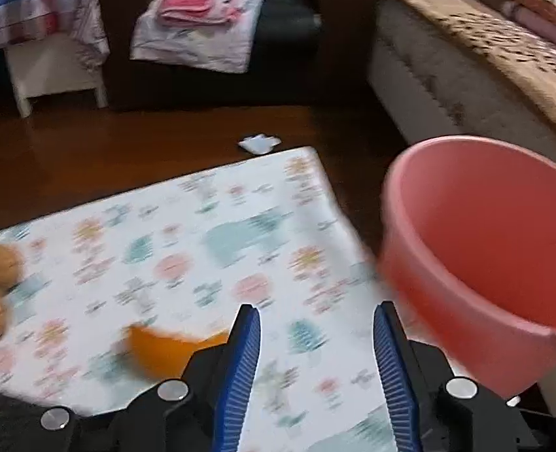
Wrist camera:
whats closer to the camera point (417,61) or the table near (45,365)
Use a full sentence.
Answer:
From the camera's viewpoint, the closer of point (417,61) and the table near (45,365) is the table near (45,365).
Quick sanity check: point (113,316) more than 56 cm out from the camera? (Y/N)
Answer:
N
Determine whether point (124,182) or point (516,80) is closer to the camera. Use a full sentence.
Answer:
Out of point (124,182) and point (516,80), closest to the camera is point (516,80).
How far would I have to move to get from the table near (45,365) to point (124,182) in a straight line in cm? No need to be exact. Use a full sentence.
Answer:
As the crow flies, the table near (45,365) to point (124,182) is 95 cm.
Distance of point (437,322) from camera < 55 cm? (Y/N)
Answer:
Y
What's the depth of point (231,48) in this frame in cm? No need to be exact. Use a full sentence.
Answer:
The camera is separated from point (231,48) by 114 cm.
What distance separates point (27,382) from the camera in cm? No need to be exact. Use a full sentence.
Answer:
In this image, the depth of point (27,382) is roughly 20 cm.
